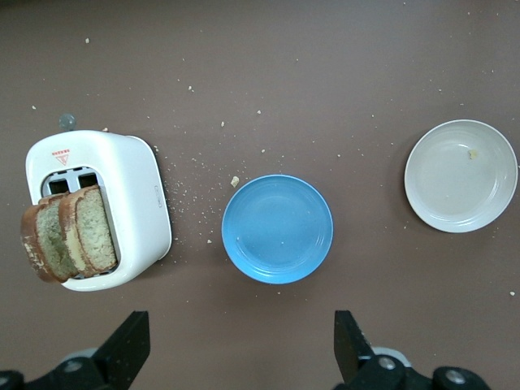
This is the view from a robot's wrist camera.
Question: Considering the location of the toaster at (75, 160), what displacement along the camera's left/right, up/down and forward/back would the slice at (84, 223) need to reach it? Use cm. A rough figure will do.
Answer: left by 4 cm, up by 8 cm, forward by 4 cm

Question: which direction in depth does the slice travel to get to the blue plate at (277, 221): farther from the camera or closer to it?
Answer: farther

Question: Based on the image, is the blue plate at (277, 221) more than 40 cm across? Answer yes or no.
Answer: no

